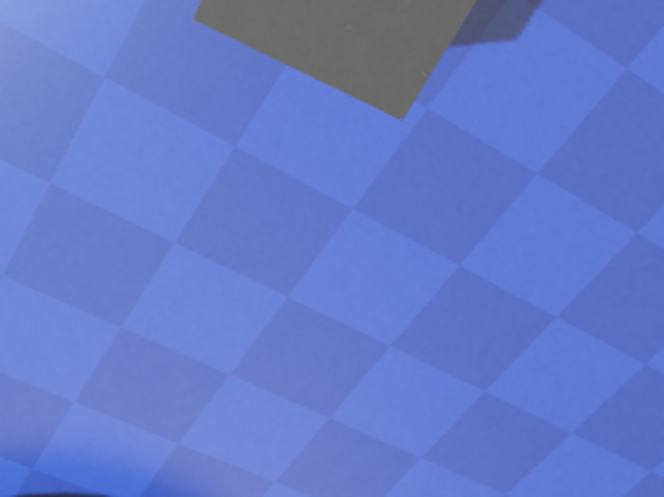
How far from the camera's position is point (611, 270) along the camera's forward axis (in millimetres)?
331

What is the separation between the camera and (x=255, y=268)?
0.334 metres

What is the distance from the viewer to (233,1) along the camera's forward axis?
228 millimetres

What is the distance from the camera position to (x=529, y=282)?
33.5cm

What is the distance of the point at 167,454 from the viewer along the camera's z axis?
0.392 meters

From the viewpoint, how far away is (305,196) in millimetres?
316

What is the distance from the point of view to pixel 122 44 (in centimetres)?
28.6
